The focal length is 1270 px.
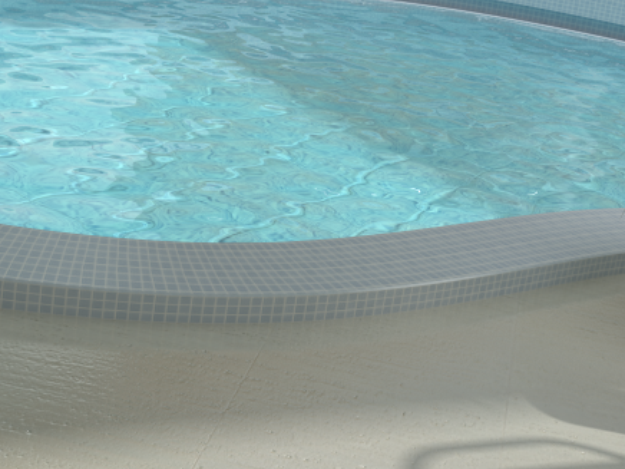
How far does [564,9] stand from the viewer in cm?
964

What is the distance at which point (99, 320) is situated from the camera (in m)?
3.20

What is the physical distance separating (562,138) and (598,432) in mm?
3751

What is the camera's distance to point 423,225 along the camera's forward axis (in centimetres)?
498

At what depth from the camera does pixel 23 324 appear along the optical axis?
10.2 ft

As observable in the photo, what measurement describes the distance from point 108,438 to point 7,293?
25.2 inches

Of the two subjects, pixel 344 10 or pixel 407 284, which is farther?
pixel 344 10

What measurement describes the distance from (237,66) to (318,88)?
0.50m

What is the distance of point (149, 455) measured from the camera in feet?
8.68

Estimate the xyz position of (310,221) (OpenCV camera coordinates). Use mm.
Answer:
(-7, -50, 4836)

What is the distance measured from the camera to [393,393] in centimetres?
305

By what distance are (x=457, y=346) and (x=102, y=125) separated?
2693mm

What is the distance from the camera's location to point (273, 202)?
16.3 ft

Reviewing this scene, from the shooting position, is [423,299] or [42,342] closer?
[42,342]

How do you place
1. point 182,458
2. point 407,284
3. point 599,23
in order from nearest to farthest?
point 182,458
point 407,284
point 599,23

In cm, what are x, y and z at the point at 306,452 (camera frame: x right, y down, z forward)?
(-1, 46, 274)

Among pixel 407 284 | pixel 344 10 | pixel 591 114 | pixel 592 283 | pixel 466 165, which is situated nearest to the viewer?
pixel 407 284

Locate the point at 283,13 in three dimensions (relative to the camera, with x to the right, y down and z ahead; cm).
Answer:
(-20, -149, 856)

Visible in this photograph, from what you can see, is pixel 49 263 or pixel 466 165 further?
pixel 466 165

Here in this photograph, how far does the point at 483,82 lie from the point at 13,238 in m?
4.61

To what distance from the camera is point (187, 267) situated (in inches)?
133

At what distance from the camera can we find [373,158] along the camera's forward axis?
5.73m

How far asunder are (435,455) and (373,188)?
8.55 feet
